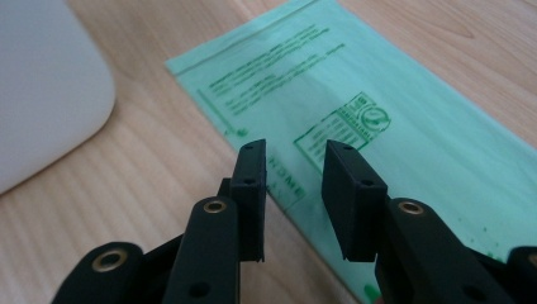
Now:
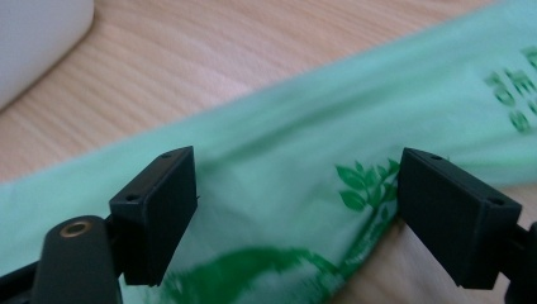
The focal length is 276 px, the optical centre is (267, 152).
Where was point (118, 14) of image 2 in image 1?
[138, 115]
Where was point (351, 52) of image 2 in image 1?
hidden
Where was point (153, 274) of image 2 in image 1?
on the gripper
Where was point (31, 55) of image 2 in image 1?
[23, 160]
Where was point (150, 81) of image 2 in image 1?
[144, 216]
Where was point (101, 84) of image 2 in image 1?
[92, 203]
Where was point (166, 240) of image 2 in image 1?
on the gripper
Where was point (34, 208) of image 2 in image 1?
out of view
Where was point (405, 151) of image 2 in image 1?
on the gripper
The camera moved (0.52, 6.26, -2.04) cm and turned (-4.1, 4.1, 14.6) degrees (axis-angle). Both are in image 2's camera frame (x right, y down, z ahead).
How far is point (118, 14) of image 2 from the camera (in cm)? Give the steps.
Match in image 1: (138, 115)
Lens distortion: small
Without the rotation = (138, 115) rotated by (4.1, -4.1, -14.6) degrees = (104, 131)
Parallax in y = 131 − 14 = 117 px
Pixels from centre = 131 − 152 = -21 px
Depth = (focal length × move down − pixels from centre × move ahead) ÷ parallax = (276 × 6.26 − (-21) × (-2.04)) ÷ 117 = (1727.76 − 42.84) ÷ 117 = 1684.92 ÷ 117 = 14.4 cm
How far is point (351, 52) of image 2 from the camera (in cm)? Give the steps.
Match in image 1: hidden, so can't triangulate
Estimated depth ≈ 12.8 cm
